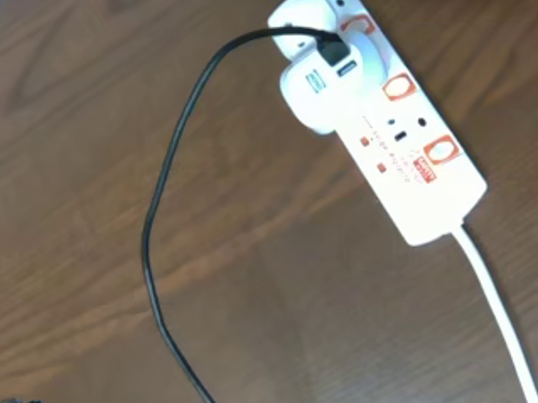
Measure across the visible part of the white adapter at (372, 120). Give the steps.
Actual size ≈ 20.5 cm
Edge pixels: (288, 0), (451, 232)
Size in pixels = √((451 - 288)² + (232 - 0)²) = 284 px
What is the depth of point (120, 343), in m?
0.464
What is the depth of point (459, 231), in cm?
37.0
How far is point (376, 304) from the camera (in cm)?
40.0
